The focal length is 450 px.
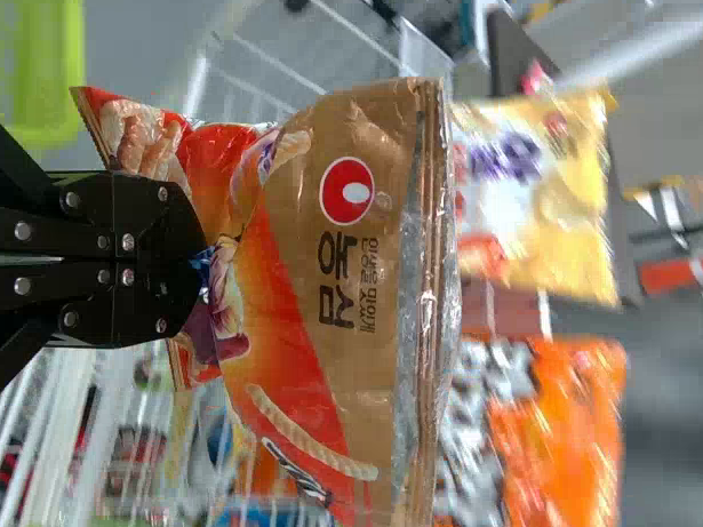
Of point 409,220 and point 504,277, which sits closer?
point 409,220

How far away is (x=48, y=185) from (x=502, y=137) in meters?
0.323

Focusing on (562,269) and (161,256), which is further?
(562,269)

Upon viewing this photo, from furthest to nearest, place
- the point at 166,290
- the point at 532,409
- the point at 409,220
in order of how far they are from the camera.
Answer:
the point at 532,409 → the point at 166,290 → the point at 409,220

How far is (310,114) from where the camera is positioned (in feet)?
0.375

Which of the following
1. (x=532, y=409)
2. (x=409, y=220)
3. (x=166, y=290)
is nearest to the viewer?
(x=409, y=220)

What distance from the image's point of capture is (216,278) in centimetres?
13.9

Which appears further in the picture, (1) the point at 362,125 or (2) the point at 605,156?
(2) the point at 605,156

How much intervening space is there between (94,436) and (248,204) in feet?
0.695

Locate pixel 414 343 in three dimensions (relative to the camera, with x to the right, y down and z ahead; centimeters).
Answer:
(1.5, 1.9, 10.7)

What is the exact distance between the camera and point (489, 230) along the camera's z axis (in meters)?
0.329

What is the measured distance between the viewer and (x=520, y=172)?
0.339 meters

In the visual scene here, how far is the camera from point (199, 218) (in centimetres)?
15.5

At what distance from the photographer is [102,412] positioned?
26.6 centimetres

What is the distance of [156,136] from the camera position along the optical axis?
15.4cm

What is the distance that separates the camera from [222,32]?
0.357 meters

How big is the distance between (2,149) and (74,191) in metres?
0.017

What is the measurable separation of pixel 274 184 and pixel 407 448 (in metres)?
0.075

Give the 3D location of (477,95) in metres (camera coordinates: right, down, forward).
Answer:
(0.621, -0.833, 2.200)

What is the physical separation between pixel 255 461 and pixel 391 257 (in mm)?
270

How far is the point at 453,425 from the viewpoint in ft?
0.906

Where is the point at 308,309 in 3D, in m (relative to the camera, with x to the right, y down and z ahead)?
(-0.011, 0.012, 0.115)

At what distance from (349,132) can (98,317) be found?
0.082 metres
